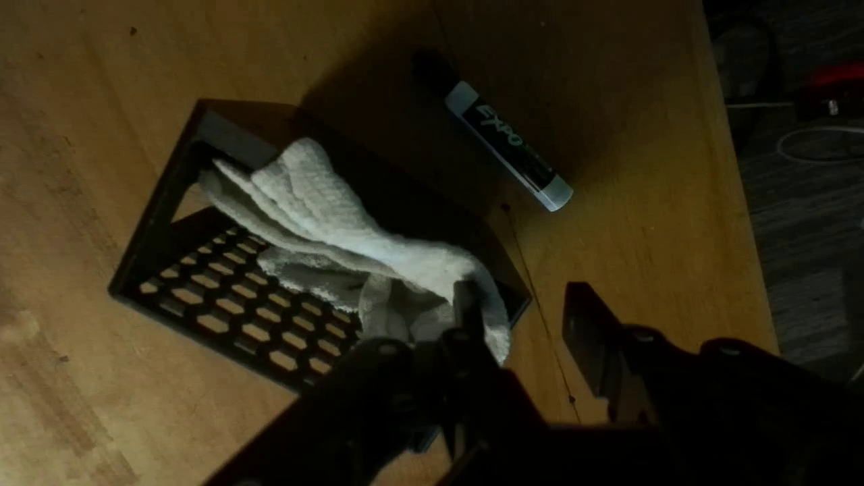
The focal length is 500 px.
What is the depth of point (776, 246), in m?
1.26
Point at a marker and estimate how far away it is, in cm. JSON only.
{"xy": [436, 75], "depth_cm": 27.6}
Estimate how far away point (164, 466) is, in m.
0.35
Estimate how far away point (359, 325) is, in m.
0.26
